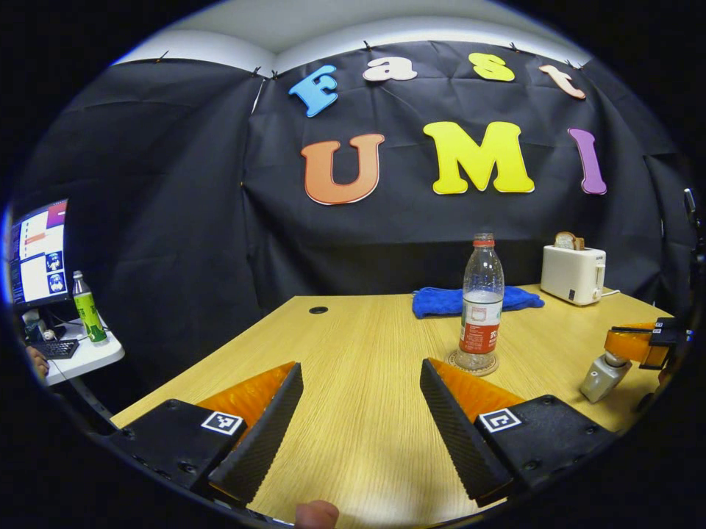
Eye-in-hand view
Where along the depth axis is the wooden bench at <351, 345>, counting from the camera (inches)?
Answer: 16 inches
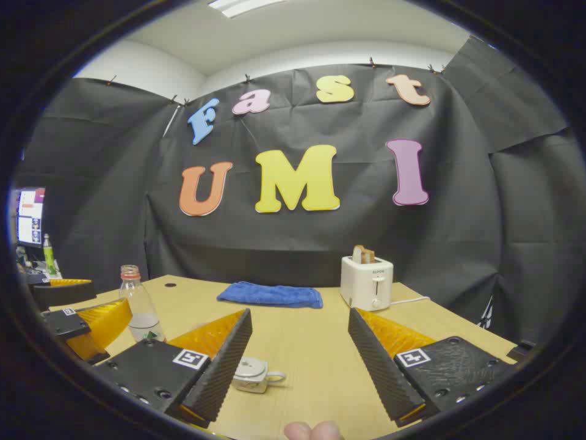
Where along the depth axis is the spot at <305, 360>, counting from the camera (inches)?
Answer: 11 inches
